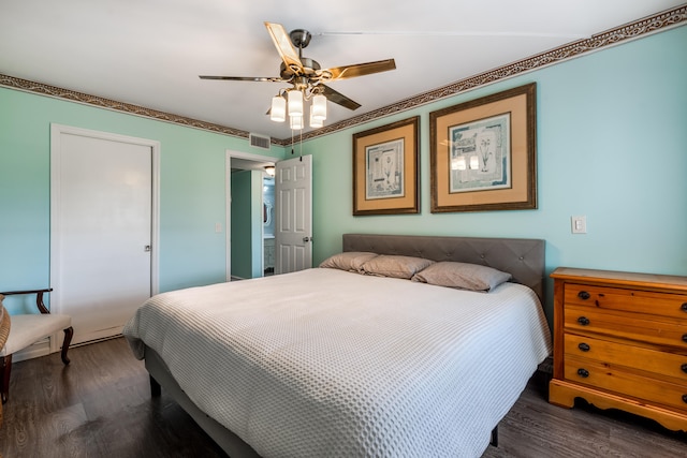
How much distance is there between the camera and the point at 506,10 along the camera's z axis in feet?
5.89

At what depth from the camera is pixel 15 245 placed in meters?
2.63

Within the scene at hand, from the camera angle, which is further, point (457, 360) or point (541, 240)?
point (541, 240)

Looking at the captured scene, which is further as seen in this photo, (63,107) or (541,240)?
(63,107)

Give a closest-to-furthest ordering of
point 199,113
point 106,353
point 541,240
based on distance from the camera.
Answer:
point 541,240
point 106,353
point 199,113

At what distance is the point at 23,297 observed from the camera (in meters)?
2.66

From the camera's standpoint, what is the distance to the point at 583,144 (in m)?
2.15

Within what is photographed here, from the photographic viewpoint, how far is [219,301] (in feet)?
5.77

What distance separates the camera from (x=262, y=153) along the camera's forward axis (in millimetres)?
4320

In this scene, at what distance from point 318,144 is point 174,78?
186 centimetres

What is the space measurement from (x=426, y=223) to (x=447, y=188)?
0.40 metres

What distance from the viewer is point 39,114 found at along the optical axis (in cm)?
274

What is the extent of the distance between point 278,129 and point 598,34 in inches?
128

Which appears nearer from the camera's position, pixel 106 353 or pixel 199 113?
pixel 106 353

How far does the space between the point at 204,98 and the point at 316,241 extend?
2104 millimetres

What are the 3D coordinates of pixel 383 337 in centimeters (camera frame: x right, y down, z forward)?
(17, 44, 124)

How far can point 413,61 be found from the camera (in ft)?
7.79

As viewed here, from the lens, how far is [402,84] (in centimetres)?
275

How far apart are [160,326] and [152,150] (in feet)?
8.09

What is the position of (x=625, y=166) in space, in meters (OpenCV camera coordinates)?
(1.86, -0.41, 2.00)

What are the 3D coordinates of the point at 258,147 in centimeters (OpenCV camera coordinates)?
(-120, -115, 425)

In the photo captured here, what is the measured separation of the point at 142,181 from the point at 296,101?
7.97 feet

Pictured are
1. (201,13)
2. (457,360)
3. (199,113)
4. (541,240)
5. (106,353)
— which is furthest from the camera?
(199,113)
